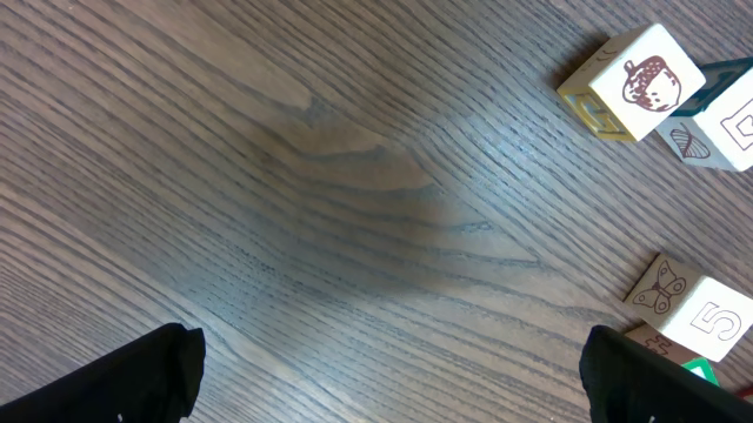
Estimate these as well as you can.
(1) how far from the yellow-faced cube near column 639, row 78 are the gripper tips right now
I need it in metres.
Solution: 0.134
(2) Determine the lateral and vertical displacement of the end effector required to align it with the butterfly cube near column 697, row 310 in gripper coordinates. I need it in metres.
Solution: right: 0.135 / down: 0.035
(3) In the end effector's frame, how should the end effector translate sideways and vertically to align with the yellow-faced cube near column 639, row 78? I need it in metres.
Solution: right: 0.096 / up: 0.056
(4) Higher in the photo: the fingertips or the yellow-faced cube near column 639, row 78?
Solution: the yellow-faced cube near column 639, row 78
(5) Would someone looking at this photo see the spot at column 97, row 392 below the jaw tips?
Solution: yes
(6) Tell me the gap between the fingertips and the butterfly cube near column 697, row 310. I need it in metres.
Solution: 0.149
